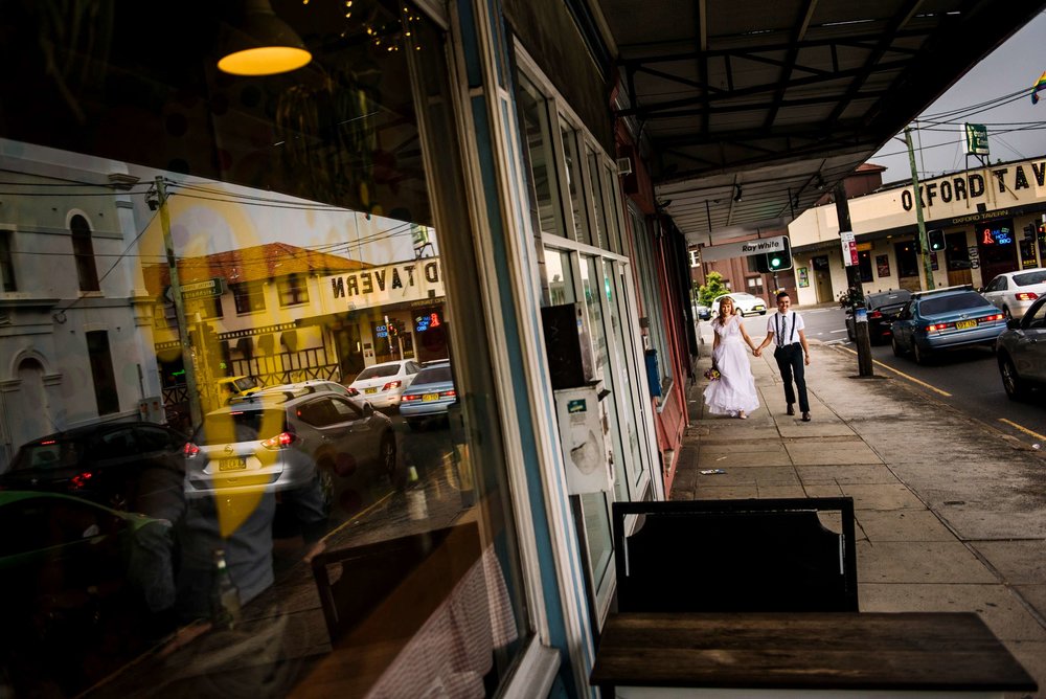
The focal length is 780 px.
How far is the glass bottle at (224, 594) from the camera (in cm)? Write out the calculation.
Endpoints: (223, 550), (222, 629)
Real size: about 29.0 cm
Size in pixels = sqrt((223 - 222)^2 + (629 - 550)^2) = 79 px
Distance from the camera = focal length * real size / size in pixels = 780 * 29.0 / 79 = 286.3 cm
